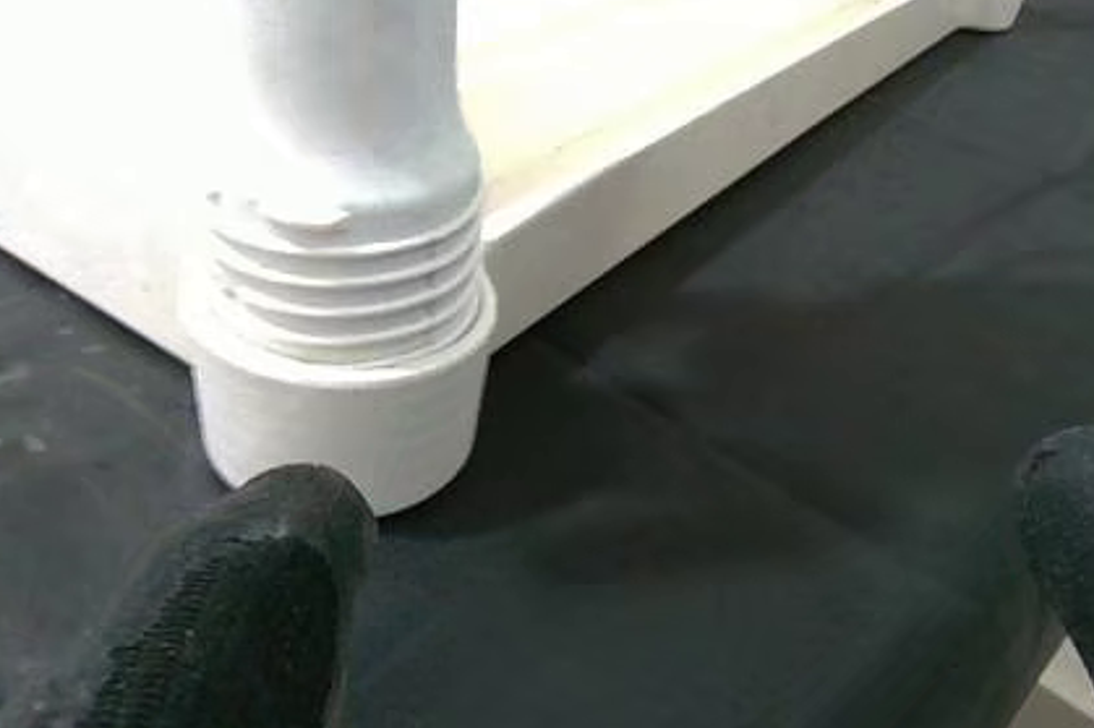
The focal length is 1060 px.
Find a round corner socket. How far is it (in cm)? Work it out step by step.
Location: (395, 426)
Endpoints: (199, 405), (481, 398)
Size in the image = sqrt((481 - 199)^2 + (405 - 398)^2) = 282 px
Real size ≈ 5.4 cm
Depth = focal length * real size / size in the image = 1060 * 5.4 / 282 = 20.3 cm
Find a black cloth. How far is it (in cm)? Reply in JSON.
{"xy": [695, 656], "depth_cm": 21.1}
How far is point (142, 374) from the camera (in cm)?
24.0
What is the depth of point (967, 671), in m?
0.231
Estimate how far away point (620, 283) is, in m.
0.302
